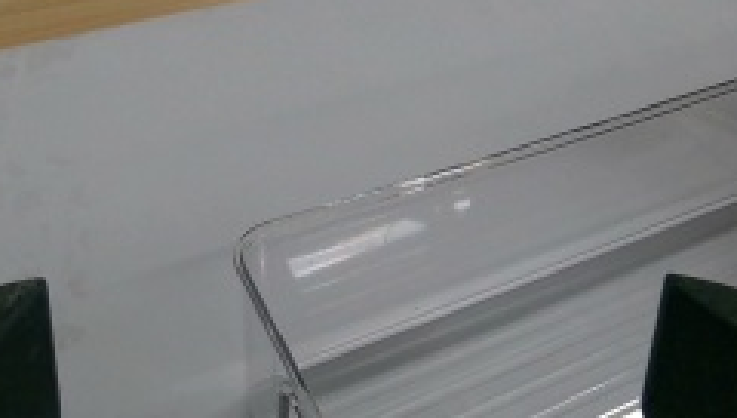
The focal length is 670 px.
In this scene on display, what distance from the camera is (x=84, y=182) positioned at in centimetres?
27.1

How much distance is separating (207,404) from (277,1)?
0.818 feet

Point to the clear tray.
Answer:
(486,407)

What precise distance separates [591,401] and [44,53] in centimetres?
29.4

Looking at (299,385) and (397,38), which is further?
(397,38)

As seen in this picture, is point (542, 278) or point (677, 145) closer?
point (542, 278)

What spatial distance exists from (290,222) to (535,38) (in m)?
0.261

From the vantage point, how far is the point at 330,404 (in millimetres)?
218

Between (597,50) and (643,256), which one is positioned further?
(597,50)

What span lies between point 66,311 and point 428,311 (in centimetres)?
13.3

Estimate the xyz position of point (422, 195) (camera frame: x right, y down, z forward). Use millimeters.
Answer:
(14, -3, 188)

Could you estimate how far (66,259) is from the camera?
0.243 m

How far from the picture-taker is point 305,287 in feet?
0.816

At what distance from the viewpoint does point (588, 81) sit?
364 millimetres

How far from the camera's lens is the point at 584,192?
306 mm

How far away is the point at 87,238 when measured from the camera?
0.251m

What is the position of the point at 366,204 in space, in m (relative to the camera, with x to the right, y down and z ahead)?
(-0.001, -0.001, 0.178)

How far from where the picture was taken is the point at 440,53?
0.365 m
